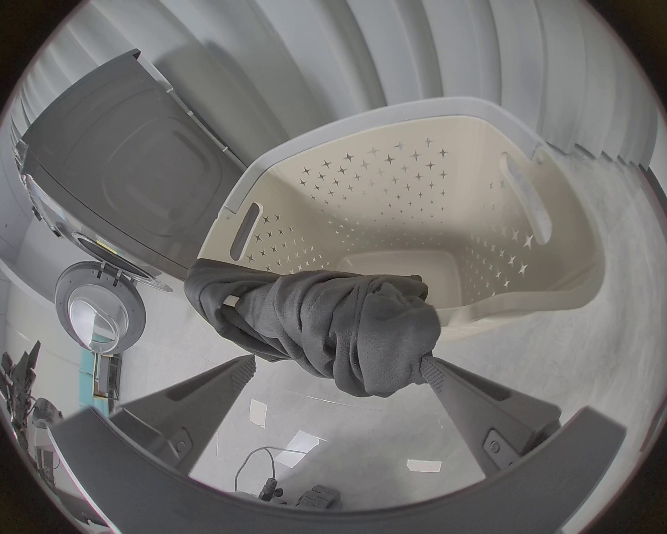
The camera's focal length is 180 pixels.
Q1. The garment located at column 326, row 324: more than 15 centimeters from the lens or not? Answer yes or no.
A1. no

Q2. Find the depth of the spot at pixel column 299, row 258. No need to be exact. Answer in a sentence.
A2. It's 40 centimeters away.

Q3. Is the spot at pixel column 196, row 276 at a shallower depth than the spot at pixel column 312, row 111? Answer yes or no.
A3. yes

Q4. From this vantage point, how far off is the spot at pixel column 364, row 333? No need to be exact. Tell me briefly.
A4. Somewhere near 10 centimeters.

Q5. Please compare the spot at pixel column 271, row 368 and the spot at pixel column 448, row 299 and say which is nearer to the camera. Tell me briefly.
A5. The spot at pixel column 448, row 299, it seems.

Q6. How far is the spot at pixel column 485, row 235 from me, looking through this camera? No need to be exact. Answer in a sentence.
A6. It's 22 centimeters away.

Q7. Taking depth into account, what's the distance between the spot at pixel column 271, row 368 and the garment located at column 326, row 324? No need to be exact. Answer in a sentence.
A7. It's about 49 centimeters.

